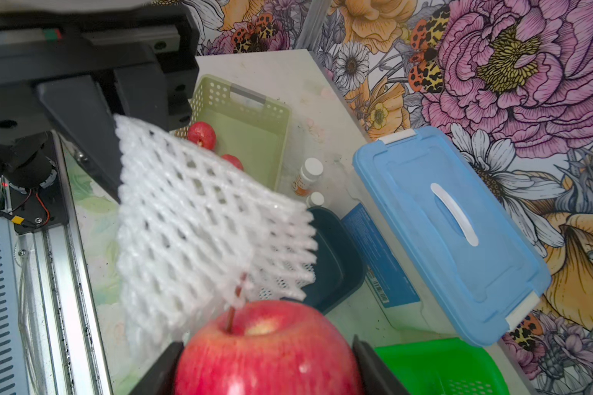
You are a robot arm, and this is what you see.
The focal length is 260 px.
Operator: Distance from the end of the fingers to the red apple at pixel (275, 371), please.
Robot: 0.026 m
